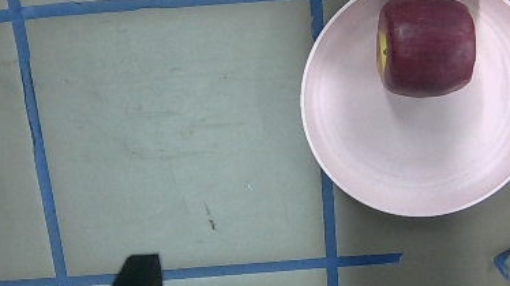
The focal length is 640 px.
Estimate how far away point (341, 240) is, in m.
0.562
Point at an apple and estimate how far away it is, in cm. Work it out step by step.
Location: (426, 45)
Edge pixels: (377, 45), (476, 45)
Apparent span = 476 − 377 = 99 px
Real span ≈ 7.2 cm
Depth = focal length × real span / apparent span = 640 × 7.2 / 99 = 46.5 cm
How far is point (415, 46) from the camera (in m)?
0.440
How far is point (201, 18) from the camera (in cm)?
51.2
